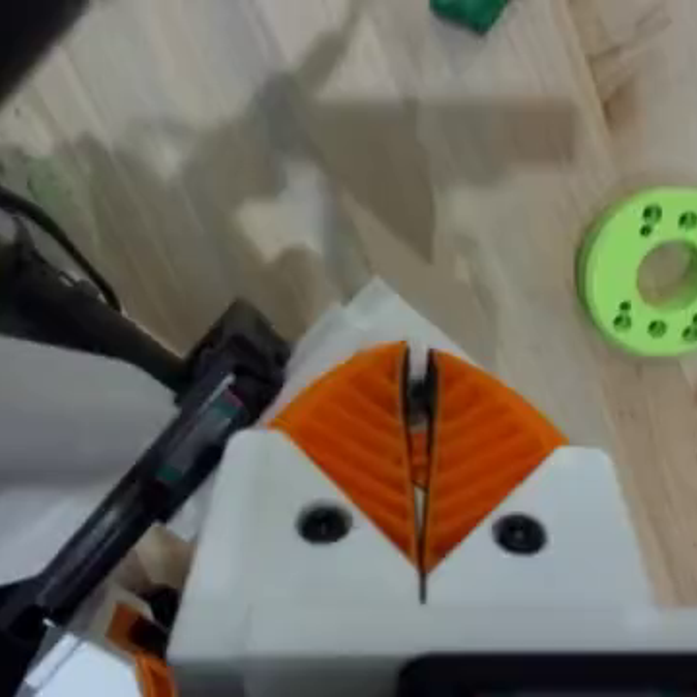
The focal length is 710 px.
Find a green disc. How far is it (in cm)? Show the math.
Pixel: (676, 215)
Opposite edges: (665, 186), (665, 355)
Size in the image = 355 - 186 = 169 px
True size ≈ 8.7 cm
Distance = focal length × true size / size in the image = 710 × 8.7 / 169 = 36.6 cm
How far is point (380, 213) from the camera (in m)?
0.36
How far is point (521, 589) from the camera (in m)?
0.12
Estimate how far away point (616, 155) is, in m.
0.36
